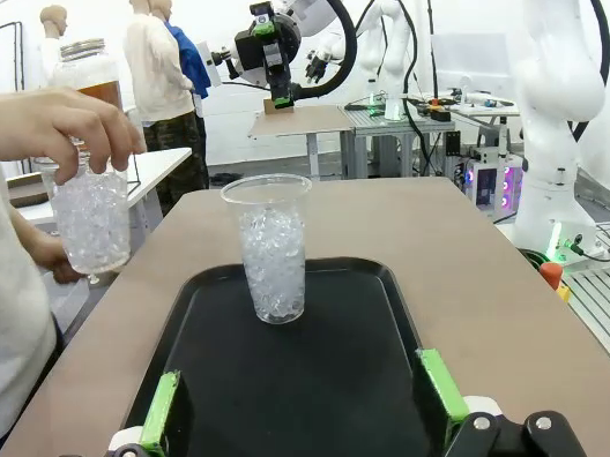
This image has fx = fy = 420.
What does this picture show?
Two green-tipped grippers are at the sides of a black tray holding a clear cup of ice-like pieces, while a person holds a similar cup on the left and robot arms and mannequins stand in the background.
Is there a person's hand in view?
Yes, on the left.
Is the spot at (186, 52) at less than 340 cm from the camera?
Yes
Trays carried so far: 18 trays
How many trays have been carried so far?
18 trays
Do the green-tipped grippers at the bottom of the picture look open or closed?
They look closed on the tray's edges.
Check the photo: how much farther is the spot at (595, 259) than the iced cup at (273, 249)? Tell me briefly.
The spot at (595, 259) is farther by 24.6 cm.
